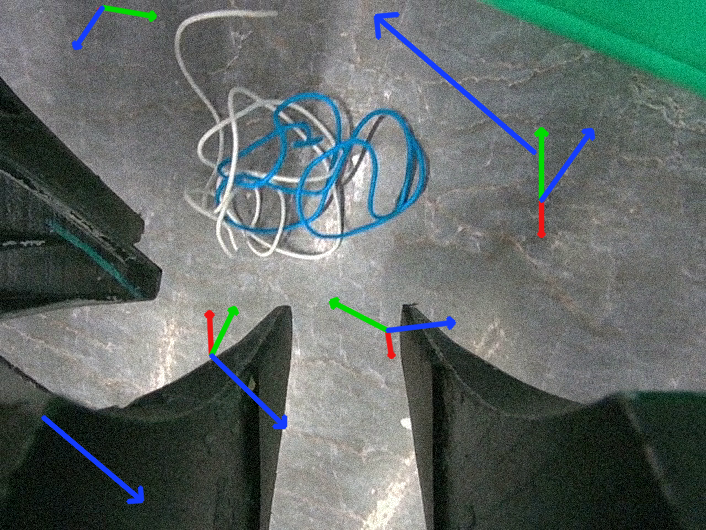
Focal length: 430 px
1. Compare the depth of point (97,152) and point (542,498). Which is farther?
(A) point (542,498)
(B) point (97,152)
(B)
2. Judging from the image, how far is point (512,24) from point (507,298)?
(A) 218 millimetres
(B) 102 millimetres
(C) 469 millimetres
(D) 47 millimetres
(B)
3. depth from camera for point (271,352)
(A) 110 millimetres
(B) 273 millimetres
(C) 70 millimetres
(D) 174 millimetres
(A)
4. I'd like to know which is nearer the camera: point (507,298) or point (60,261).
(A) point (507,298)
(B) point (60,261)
(B)
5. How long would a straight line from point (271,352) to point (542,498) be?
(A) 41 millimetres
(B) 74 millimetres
(B)
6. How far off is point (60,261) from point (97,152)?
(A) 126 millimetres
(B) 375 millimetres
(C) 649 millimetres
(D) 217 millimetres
(A)
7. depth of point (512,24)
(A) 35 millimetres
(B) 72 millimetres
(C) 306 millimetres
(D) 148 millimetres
(D)
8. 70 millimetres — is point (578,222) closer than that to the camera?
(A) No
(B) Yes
(A)
